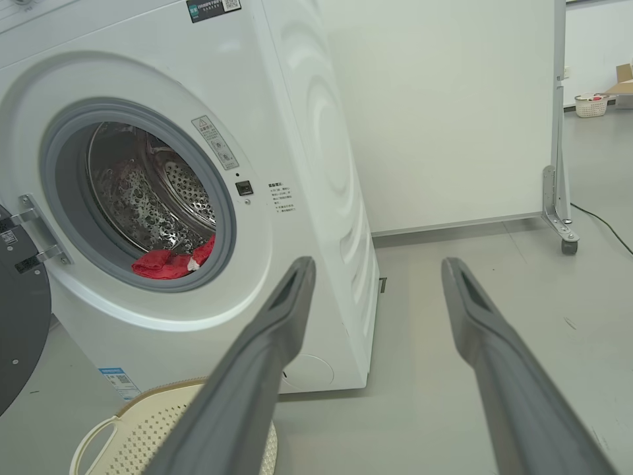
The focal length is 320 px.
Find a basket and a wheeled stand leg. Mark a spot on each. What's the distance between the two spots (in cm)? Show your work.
Basket: at (144, 421), depth ≈ 58.4 cm
Wheeled stand leg: at (569, 236), depth ≈ 89.9 cm
Offset across the image ≈ 104.5 cm
Depth offset = 89.9 - 58.4 = 31.5 cm
Straight-line distance = √(offset across the image² + depth offset²) = √(104.5² + 31.5²) = 109.1 cm
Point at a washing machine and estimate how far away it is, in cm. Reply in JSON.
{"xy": [106, 185], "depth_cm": 57.9}
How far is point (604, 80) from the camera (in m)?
2.403
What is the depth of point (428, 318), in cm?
80.9
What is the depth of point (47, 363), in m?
0.986
